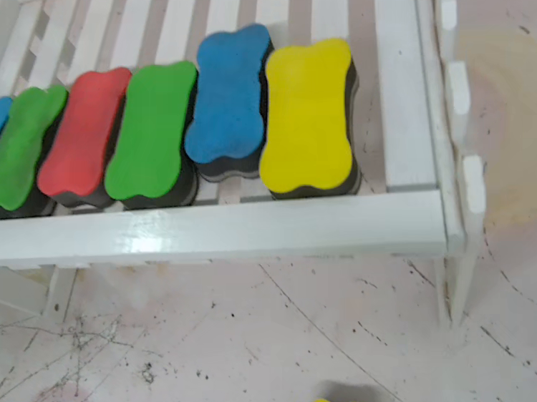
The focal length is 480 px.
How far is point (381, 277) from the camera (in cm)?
31.2
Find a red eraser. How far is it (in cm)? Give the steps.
Position in the image: (73, 167)
Opposite edges: (70, 206), (94, 71)
Apparent size = sqrt((94 - 70)^2 + (206 - 71)^2) = 137 px
Real size ≈ 7.1 cm
Depth = focal length * real size / apparent size = 480 * 7.1 / 137 = 24.9 cm
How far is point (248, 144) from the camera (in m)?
0.207
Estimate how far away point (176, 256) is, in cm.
20.9
